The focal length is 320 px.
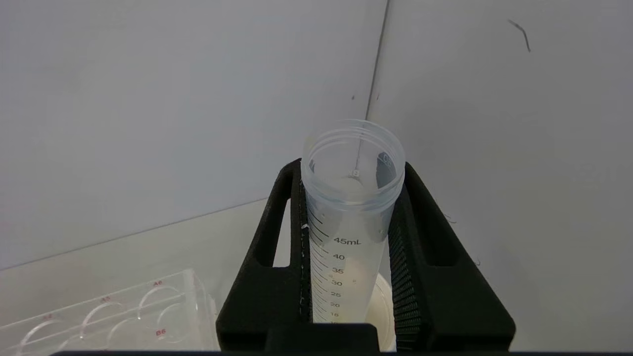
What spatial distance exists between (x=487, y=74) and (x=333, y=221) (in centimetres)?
12.3

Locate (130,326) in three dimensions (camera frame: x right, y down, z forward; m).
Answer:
(-0.153, 0.117, 0.260)

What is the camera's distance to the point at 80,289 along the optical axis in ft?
0.99

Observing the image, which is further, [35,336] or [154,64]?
[35,336]

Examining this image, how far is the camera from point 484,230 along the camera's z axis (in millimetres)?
218

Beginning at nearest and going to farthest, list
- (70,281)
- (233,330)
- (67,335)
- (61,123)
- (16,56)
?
(233,330), (16,56), (61,123), (67,335), (70,281)

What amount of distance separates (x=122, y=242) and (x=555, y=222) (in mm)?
378

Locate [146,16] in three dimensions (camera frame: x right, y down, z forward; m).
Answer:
(-0.106, -0.103, 0.197)

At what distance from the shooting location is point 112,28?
0.642 feet

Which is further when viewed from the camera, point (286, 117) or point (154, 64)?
point (286, 117)

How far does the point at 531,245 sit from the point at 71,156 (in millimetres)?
329

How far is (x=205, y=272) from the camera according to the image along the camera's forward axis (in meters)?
0.32

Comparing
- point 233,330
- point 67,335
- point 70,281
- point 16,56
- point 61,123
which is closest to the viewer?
point 233,330

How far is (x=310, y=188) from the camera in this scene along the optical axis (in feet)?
0.47

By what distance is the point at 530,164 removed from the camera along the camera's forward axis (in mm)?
171

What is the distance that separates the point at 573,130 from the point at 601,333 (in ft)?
0.34

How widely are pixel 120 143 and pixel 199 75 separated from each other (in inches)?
3.45

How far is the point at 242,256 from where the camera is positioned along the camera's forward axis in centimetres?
33.7

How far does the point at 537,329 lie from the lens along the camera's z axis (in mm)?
197

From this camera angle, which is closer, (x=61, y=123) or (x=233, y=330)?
(x=233, y=330)

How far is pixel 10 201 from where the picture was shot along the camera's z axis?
0.859 ft

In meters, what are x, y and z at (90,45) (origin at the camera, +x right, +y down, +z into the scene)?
(-0.142, -0.085, 0.198)

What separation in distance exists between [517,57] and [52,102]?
28.5 cm
